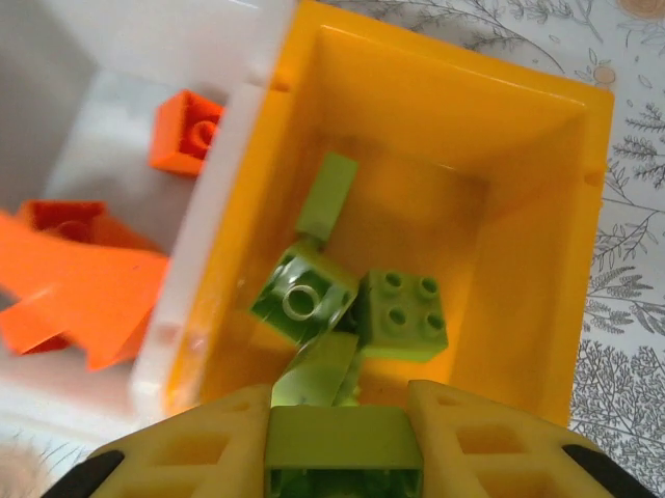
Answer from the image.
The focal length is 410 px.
**Question:** Compared to the small light green plastic brick at pixel [330, 187], is the yellow-orange bin at pixel [479, 150] more to the left or to the right in this photo?
**Answer:** right

**Question:** Robot gripper fingers open to 0.04 meters: is the small light green plastic brick at pixel [330, 187] narrow enough to fit between them?
**Answer:** yes

